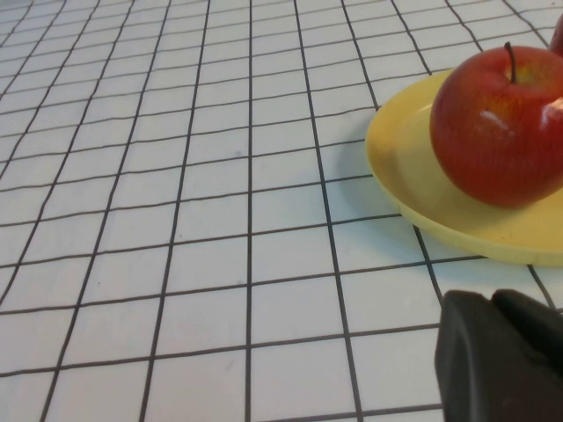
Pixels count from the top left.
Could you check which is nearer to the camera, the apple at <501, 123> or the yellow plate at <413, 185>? The apple
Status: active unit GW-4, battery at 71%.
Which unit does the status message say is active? The active unit is GW-4.
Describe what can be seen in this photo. A red apple sits on a yellow plate at the right, with a sliver of something else red at the photo's edge. The plate rests on a white surface crossed by black lines. Part of a dark gripper shows in the bottom right corner.
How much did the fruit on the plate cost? Can't tell from the photo
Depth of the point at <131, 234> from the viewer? About 34.3 cm
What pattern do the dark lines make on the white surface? A grid of squares
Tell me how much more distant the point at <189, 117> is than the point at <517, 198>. About 16.4 cm
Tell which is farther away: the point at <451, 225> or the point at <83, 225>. The point at <83, 225>
